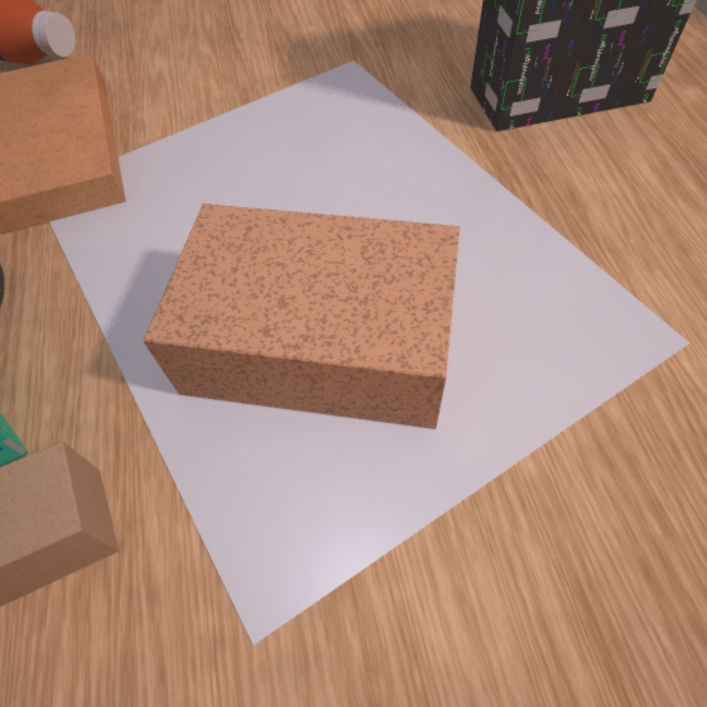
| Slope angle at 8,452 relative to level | 90 degrees |
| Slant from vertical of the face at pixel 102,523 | 0 degrees |
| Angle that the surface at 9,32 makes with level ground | 69 degrees |
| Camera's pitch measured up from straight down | 32 degrees |
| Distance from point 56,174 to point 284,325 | 213 mm |
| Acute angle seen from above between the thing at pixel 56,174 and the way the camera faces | 15 degrees |
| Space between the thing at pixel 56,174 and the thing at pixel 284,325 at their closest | 96 mm |
